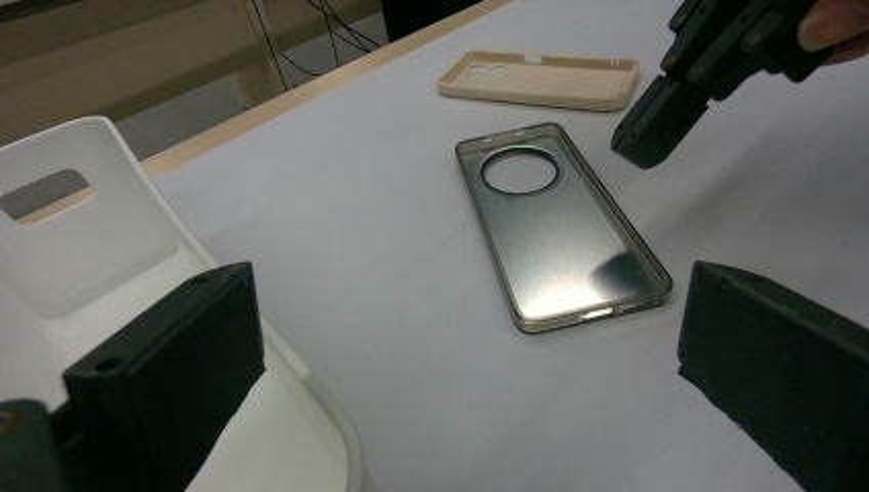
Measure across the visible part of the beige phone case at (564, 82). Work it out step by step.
Real size: about 17.2 cm
Edges: (442, 76), (634, 86)
Size in pixels = sqrt((634 - 442)^2 + (86 - 76)^2) = 192 px
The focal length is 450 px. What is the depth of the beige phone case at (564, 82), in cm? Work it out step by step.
Depth = focal length * real size / size in pixels = 450 * 17.2 / 192 = 40.3 cm
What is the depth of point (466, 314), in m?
0.231
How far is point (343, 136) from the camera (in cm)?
38.8
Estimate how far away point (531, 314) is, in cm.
22.5
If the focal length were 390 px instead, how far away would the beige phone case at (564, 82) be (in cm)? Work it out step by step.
Depth = focal length * real size / size in pixels = 390 * 17.2 / 192 = 34.9 cm
